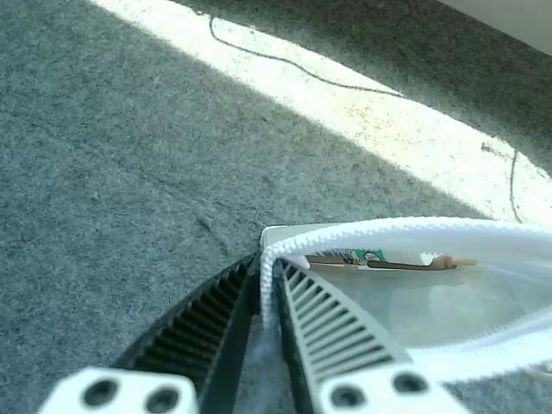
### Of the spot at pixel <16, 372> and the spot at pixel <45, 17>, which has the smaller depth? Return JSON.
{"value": "spot at pixel <16, 372>"}

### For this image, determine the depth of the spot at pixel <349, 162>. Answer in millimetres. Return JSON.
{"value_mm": 344}

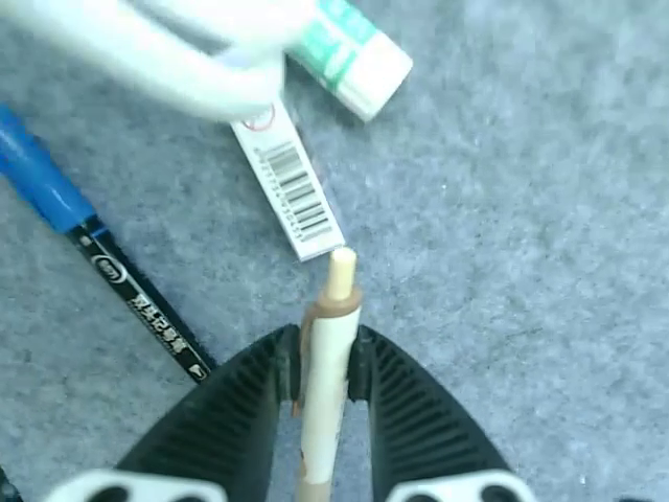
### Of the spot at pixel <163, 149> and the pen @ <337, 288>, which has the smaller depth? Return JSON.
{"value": "pen @ <337, 288>"}

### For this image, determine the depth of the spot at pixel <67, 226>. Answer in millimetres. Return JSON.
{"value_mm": 144}

